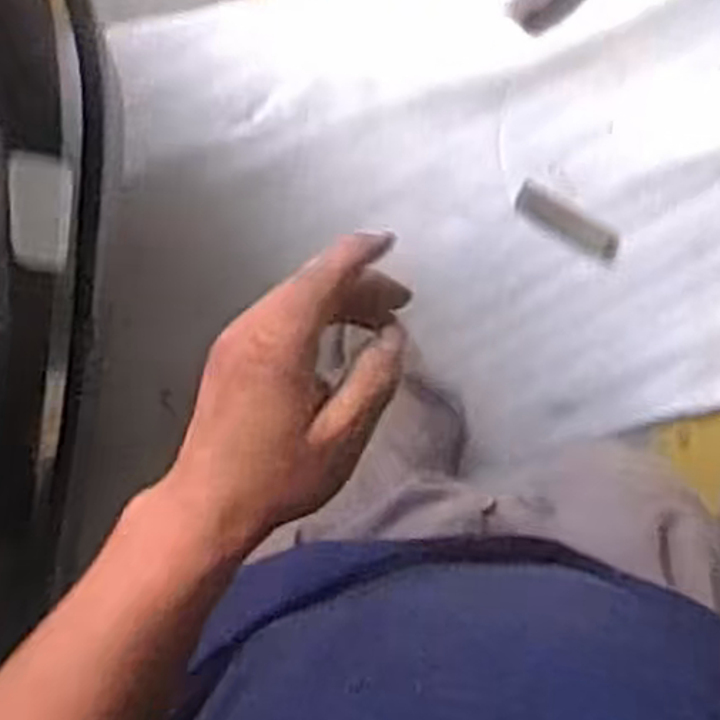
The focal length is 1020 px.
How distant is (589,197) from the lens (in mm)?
1334

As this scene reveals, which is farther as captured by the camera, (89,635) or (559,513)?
(559,513)

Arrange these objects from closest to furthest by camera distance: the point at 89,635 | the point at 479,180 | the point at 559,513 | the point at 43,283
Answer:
the point at 89,635, the point at 559,513, the point at 43,283, the point at 479,180

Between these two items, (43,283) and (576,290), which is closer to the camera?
(43,283)

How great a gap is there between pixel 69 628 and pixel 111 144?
0.67m

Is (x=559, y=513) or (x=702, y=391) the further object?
(x=702, y=391)

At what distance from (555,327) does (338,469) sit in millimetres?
944

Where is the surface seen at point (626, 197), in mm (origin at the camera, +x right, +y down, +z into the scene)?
(360, -219, 1332)

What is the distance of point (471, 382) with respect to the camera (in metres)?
1.38

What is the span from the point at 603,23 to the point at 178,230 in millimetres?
619

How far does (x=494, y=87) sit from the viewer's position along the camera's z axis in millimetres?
1317

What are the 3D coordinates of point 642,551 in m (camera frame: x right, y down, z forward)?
(0.184, 0.124, 0.660)

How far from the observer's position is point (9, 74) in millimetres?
795

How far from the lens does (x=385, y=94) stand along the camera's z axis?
133.3 centimetres

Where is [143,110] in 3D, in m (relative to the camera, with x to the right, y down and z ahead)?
(-0.268, -0.314, 1.295)

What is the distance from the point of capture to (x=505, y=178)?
4.394 feet

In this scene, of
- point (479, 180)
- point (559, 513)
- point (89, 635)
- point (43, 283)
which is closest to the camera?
point (89, 635)

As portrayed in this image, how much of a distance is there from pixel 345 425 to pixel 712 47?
1079mm

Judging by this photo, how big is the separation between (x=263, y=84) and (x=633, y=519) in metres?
0.85

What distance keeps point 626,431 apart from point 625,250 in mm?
244

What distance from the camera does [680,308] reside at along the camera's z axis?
1.34 metres

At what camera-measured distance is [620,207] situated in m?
1.33

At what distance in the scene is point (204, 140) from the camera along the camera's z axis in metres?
1.32
